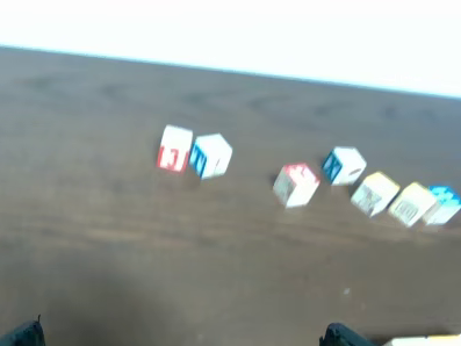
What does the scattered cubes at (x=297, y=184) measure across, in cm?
4.4 centimeters
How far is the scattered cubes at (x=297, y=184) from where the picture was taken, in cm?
37.4 centimeters
